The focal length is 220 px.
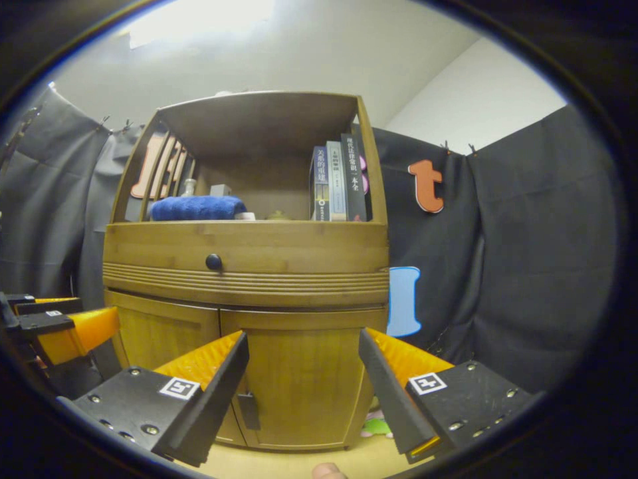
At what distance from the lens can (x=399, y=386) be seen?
2.73 inches

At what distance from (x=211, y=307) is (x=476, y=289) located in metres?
0.970

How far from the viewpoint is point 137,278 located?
0.243 metres

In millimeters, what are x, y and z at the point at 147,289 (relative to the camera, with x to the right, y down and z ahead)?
(-263, 88, 243)

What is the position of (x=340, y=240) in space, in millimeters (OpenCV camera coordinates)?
(31, 2, 303)

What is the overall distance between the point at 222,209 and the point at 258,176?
0.437m

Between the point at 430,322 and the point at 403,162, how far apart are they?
0.753m

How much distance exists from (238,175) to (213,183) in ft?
0.315

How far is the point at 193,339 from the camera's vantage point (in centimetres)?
25.4

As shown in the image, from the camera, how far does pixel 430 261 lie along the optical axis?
0.730 m

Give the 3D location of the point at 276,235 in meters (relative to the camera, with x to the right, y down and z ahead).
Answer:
(-0.059, -0.006, 0.293)

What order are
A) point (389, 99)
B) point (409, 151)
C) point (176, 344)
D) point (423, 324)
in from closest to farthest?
1. point (176, 344)
2. point (423, 324)
3. point (409, 151)
4. point (389, 99)

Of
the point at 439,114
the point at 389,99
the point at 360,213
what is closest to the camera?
the point at 360,213

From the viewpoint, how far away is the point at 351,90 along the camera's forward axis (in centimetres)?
161.9

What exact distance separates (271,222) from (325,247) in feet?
0.285

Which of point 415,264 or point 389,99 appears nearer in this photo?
point 415,264

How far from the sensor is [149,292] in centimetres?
24.3

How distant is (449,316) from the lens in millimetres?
705

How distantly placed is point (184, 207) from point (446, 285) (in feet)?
2.900

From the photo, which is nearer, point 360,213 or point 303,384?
point 303,384

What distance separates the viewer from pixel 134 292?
0.242m

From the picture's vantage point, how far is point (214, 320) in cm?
26.2

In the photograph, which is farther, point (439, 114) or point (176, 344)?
point (439, 114)
